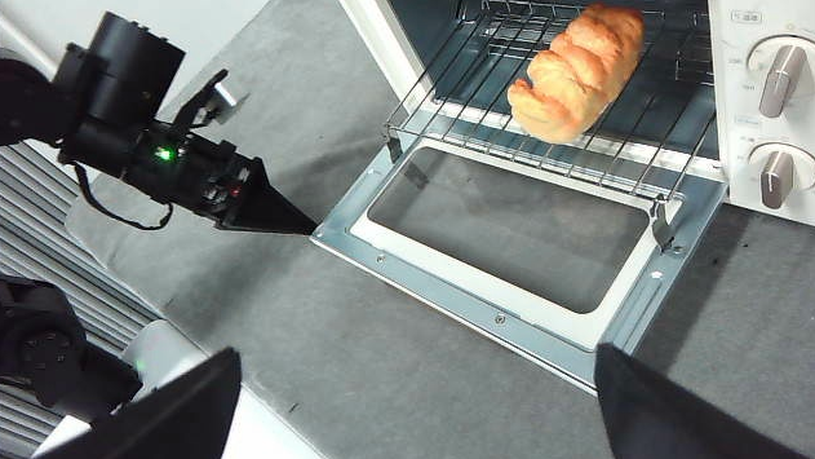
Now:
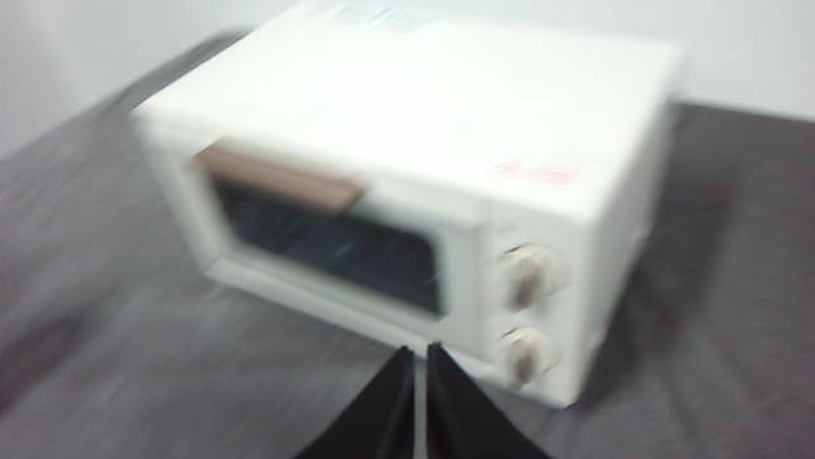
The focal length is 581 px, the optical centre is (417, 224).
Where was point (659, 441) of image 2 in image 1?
out of view
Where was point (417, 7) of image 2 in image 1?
out of view
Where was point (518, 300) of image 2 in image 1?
[768, 106]
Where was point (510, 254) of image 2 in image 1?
[754, 50]
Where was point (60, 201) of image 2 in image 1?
[272, 81]
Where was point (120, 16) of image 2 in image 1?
out of view
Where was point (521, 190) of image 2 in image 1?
out of view
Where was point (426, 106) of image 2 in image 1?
out of view
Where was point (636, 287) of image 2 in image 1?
out of view
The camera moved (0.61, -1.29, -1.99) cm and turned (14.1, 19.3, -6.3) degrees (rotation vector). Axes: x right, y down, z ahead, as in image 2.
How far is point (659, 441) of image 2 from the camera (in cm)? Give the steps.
In image 1: out of view, so can't triangulate
Depth by eye ~ 41.2 cm
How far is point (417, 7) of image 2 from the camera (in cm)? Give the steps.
In image 1: out of view, so can't triangulate
Depth by eye ~ 83.3 cm
